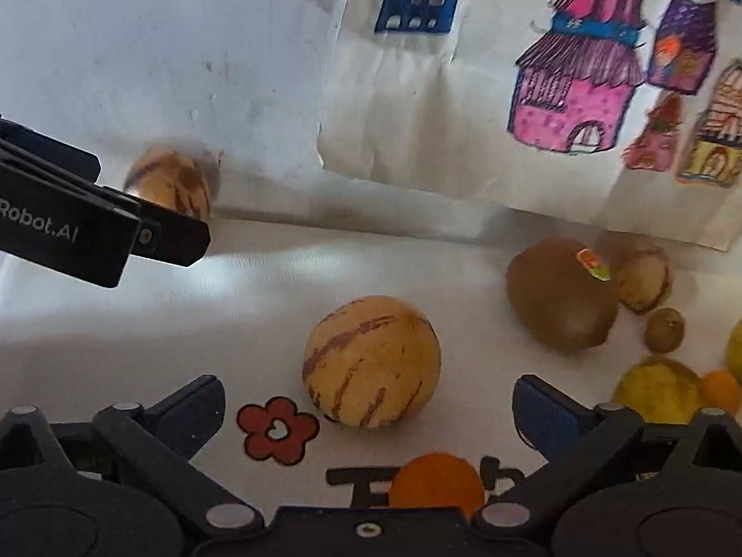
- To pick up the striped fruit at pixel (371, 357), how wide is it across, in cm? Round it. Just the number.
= 5
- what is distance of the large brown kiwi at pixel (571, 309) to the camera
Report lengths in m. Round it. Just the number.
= 0.22
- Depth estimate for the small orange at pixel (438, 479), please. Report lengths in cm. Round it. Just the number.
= 15
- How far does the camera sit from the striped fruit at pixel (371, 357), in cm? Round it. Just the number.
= 15
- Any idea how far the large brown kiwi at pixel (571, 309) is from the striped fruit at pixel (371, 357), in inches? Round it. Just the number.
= 5
